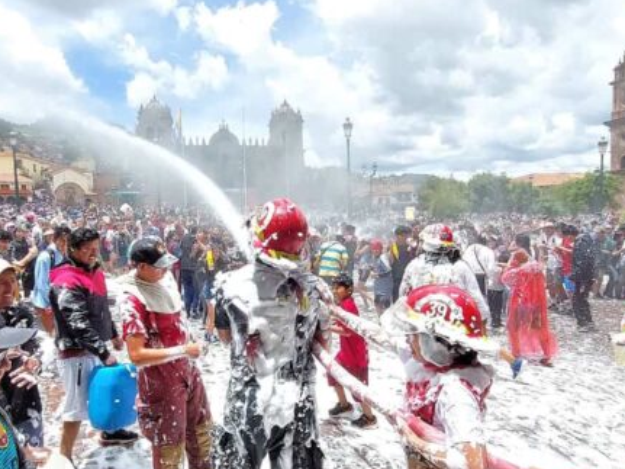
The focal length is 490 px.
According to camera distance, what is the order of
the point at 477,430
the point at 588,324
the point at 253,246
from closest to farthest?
the point at 477,430 < the point at 253,246 < the point at 588,324

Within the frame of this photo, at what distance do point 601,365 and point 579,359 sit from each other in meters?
0.34

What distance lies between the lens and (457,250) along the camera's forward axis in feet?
18.5

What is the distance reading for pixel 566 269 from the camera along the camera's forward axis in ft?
40.1

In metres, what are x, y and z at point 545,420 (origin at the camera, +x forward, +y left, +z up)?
(5.76, -2.65, -2.14)

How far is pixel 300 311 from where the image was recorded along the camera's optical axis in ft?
9.02

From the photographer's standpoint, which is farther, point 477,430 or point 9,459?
point 477,430

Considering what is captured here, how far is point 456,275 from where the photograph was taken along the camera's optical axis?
17.5ft

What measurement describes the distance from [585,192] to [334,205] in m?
40.3

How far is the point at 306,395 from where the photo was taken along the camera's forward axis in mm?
2796

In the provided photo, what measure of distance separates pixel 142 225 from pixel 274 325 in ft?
76.8

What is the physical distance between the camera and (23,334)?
1.50 metres

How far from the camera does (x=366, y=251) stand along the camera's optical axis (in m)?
12.9

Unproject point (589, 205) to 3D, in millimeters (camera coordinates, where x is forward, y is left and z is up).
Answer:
(81072, -42858, 4263)

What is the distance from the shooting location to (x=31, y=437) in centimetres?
337

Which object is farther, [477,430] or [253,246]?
[253,246]

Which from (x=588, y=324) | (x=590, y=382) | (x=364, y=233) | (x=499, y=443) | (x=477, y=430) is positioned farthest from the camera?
(x=364, y=233)

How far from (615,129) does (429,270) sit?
8454 cm

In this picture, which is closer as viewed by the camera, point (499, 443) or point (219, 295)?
point (219, 295)

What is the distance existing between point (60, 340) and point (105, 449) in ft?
4.72

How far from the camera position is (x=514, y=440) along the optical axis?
202 inches

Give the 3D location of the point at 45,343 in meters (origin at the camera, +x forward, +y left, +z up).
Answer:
(7.70, 4.42, -1.80)

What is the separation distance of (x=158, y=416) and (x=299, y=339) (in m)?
1.25
